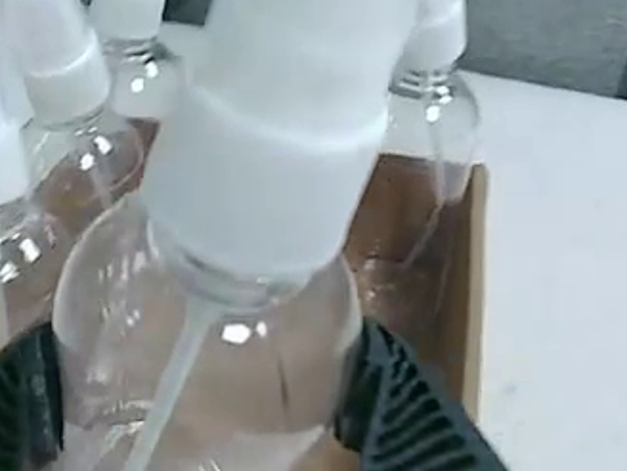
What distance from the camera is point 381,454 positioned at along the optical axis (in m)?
0.104

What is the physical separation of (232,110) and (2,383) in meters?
0.051

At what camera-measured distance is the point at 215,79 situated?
92mm

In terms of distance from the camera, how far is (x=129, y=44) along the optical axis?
0.943 feet

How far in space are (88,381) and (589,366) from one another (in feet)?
0.774

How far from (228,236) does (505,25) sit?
0.419 m

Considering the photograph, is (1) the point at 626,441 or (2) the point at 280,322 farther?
(1) the point at 626,441

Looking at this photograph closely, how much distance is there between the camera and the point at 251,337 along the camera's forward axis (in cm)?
11.5

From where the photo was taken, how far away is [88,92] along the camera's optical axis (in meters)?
0.239

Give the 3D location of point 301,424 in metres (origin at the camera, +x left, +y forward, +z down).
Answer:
(0.002, 0.124, 0.027)

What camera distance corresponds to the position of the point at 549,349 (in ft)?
1.062

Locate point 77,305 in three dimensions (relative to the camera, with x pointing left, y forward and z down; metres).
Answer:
(0.034, 0.122, 0.010)

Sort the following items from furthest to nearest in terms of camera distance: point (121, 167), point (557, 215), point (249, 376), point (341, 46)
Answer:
point (557, 215) → point (121, 167) → point (249, 376) → point (341, 46)

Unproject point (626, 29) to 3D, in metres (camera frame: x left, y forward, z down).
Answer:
(-0.168, 0.487, -0.112)

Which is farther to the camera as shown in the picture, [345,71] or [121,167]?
[121,167]

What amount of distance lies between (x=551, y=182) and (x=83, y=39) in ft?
0.795

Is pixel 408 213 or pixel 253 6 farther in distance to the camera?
pixel 408 213

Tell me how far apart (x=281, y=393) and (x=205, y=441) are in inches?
0.58

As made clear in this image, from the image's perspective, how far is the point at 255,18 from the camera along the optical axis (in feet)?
0.281

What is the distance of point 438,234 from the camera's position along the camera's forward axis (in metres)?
0.331

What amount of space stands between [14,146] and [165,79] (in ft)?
0.349

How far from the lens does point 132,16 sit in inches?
11.05

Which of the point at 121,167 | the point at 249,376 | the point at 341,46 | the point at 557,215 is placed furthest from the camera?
the point at 557,215
